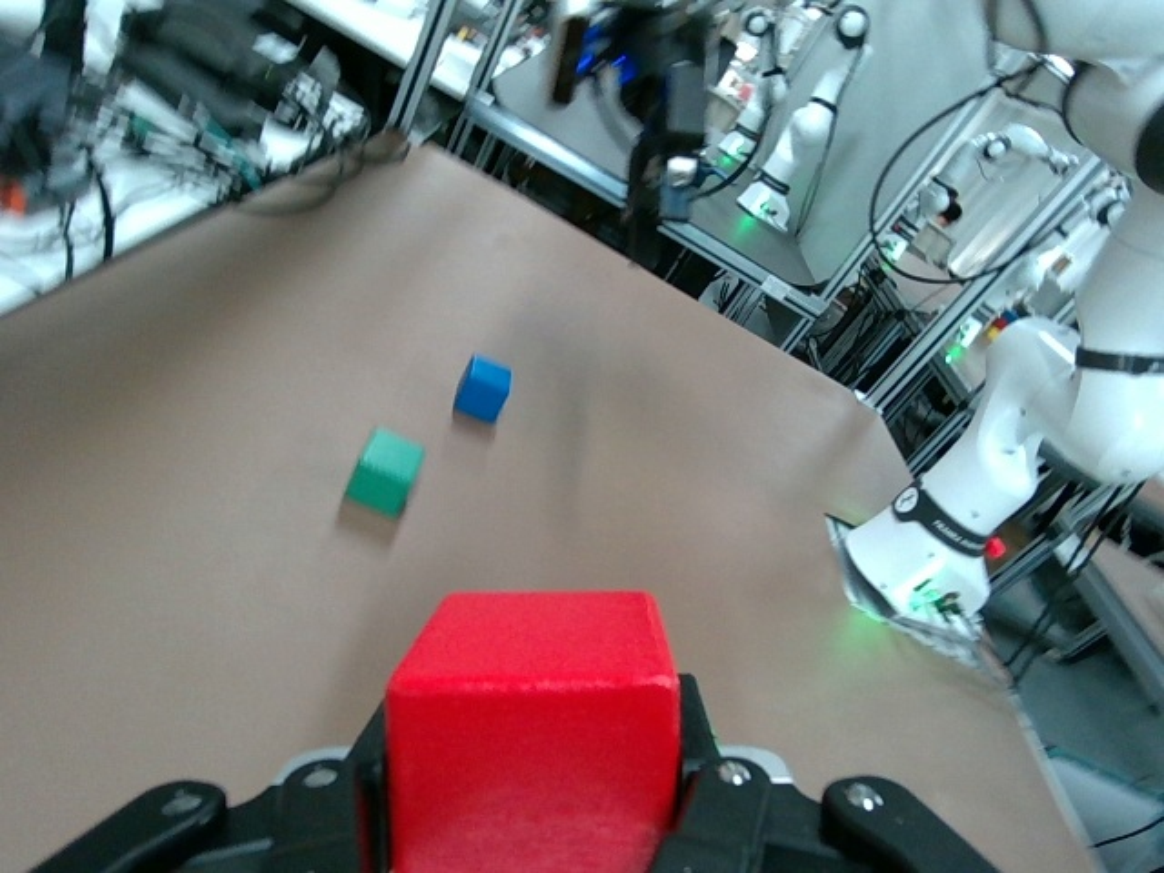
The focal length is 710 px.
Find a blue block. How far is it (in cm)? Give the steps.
Location: (482, 391)
Edges: (473, 417), (494, 363)
Size in pixels = sqrt((494 - 473)^2 + (417 - 363)^2) = 58 px
True size: about 6.8 cm
Distance from the camera = focal length * true size / size in pixels = 710 * 6.8 / 58 = 83.2 cm
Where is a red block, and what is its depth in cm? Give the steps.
Location: (535, 701)
Edges: (388, 732), (677, 732)
Size in pixels = 677 - 388 = 289 px
True size: about 4.8 cm
Distance from the camera = focal length * true size / size in pixels = 710 * 4.8 / 289 = 11.8 cm
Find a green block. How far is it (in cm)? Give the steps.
Location: (386, 471)
Edges: (371, 506), (401, 438)
Size in pixels = sqrt((401 - 371)^2 + (506 - 438)^2) = 74 px
True size: about 6.8 cm
Distance from the camera = focal length * true size / size in pixels = 710 * 6.8 / 74 = 65.2 cm
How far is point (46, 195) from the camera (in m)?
0.700
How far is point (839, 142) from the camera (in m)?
2.739
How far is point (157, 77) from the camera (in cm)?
100.5
